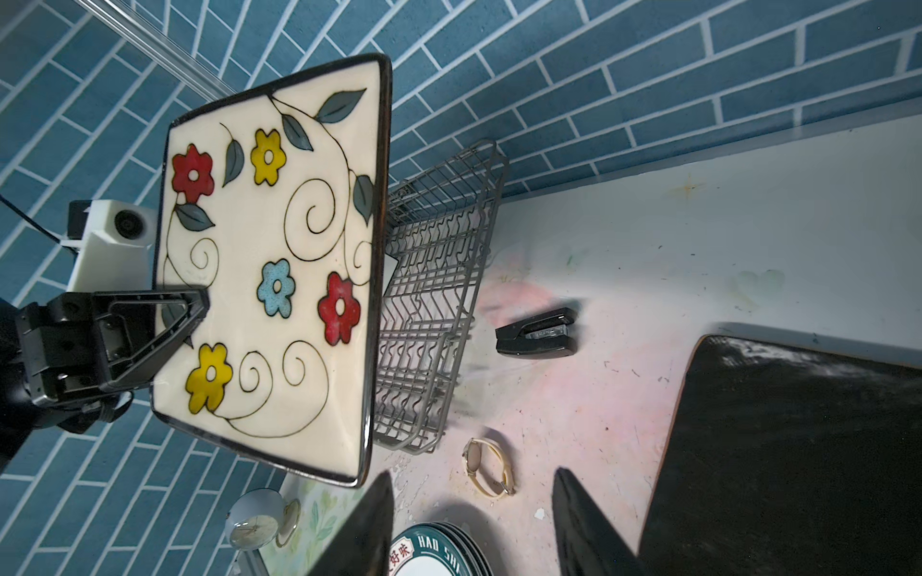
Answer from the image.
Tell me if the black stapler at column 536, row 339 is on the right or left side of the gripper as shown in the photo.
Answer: right
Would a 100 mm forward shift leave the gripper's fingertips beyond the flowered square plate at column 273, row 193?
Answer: No.
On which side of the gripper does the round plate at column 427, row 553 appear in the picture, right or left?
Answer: left
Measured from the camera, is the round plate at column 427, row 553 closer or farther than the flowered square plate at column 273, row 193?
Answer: farther
